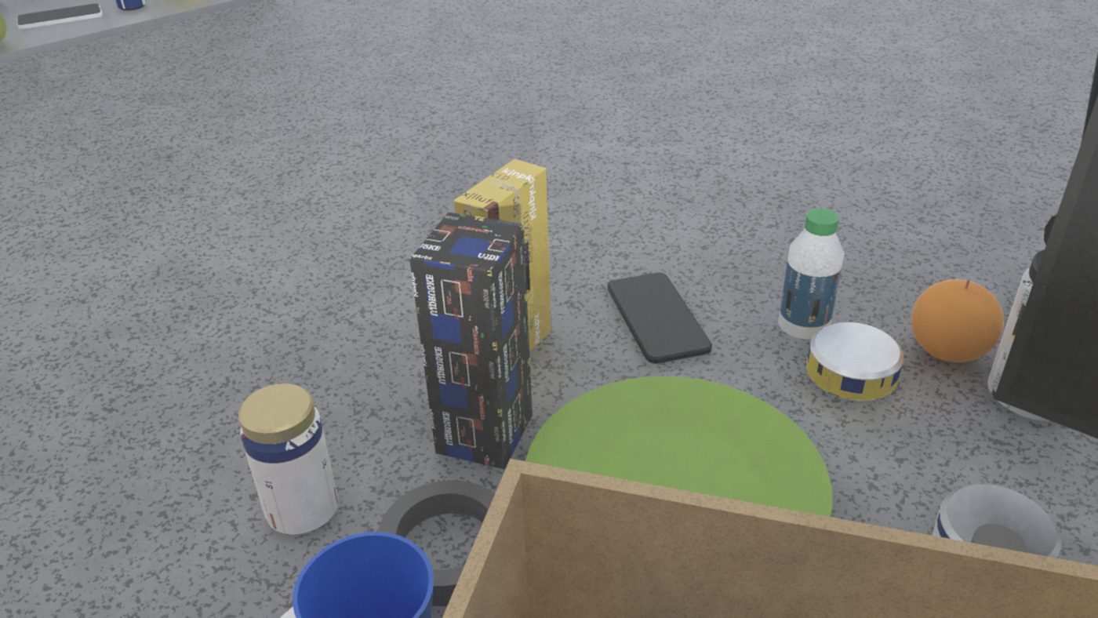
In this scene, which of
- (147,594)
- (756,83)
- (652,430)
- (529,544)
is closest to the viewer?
(529,544)

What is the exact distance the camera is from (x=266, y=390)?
71.6 centimetres

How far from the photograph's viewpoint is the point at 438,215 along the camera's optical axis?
116.0 cm

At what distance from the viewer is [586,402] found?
847 millimetres

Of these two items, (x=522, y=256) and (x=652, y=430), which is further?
(x=652, y=430)

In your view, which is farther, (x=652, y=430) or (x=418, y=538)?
(x=652, y=430)

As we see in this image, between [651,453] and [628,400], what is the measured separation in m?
0.06

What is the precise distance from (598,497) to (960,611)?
21.8cm

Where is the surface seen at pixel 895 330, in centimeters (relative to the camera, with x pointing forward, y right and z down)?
(94.8, 35.5, 2.2)

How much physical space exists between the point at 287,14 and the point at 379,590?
144.2cm

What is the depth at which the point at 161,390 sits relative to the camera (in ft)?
2.95

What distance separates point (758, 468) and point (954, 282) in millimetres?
281

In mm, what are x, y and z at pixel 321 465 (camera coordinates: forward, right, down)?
(725, -178, 123)

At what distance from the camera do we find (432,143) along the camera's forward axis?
52.23 inches

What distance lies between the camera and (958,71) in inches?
58.76

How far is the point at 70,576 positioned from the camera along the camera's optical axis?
722 millimetres

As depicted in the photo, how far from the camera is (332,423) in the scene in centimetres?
85.6
